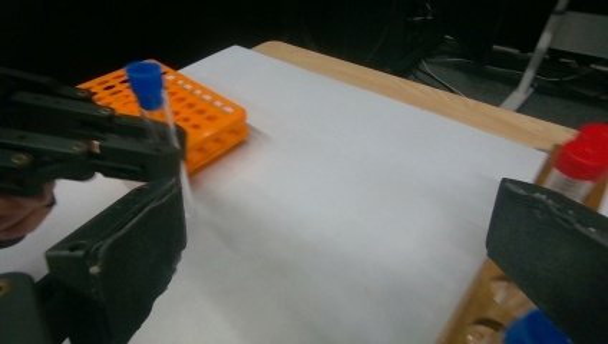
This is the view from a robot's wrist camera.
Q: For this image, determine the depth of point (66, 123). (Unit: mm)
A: The depth is 173 millimetres.
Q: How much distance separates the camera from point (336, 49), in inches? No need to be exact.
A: Roughly 63 inches from the viewpoint.
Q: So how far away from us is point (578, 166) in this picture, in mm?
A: That's 146 millimetres.
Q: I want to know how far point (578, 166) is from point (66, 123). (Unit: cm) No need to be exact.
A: It's about 26 centimetres.
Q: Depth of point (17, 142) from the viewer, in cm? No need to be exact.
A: The depth is 14 centimetres.
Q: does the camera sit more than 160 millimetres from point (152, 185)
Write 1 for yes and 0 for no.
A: 0
